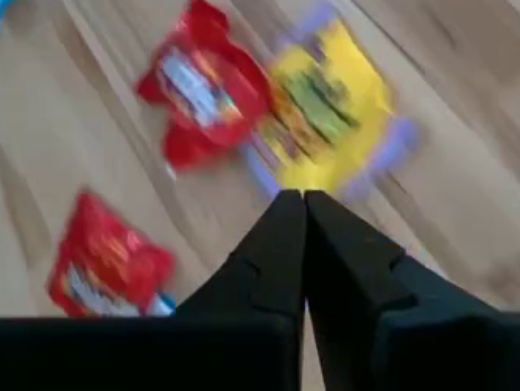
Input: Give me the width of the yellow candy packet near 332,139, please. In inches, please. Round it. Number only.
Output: 3
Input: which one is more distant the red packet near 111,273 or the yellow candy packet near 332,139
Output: red packet
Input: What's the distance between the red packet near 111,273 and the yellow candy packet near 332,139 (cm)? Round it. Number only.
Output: 14
